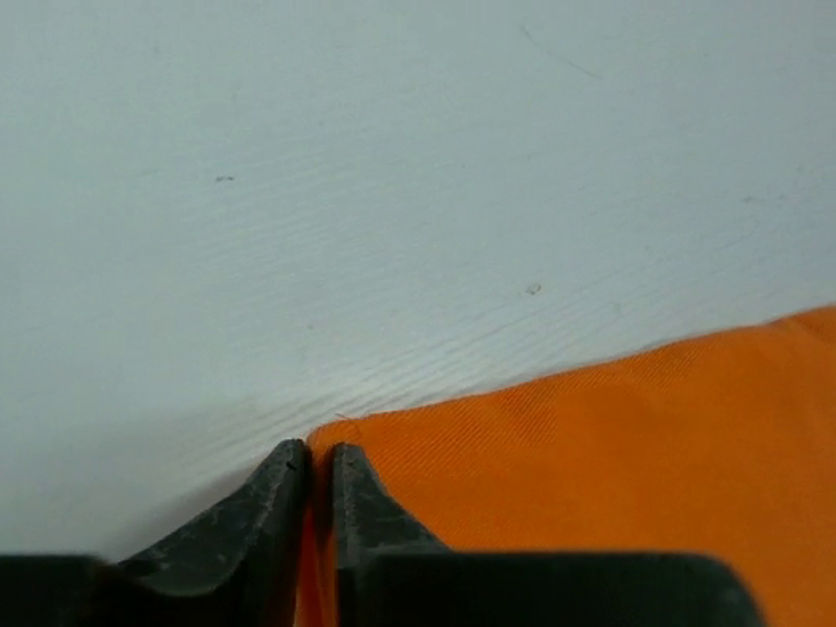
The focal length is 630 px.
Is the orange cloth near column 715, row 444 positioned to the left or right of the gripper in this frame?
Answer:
Easy: right.
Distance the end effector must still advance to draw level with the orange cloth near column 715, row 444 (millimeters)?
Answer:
The orange cloth near column 715, row 444: 48 mm.
